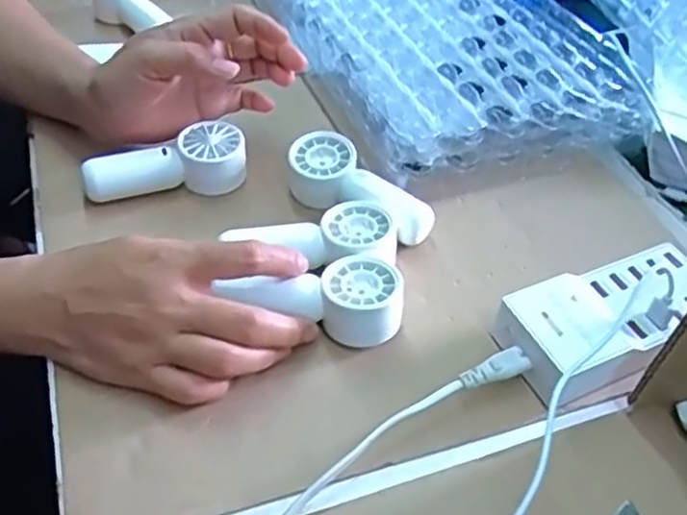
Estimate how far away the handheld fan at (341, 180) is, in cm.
48.3
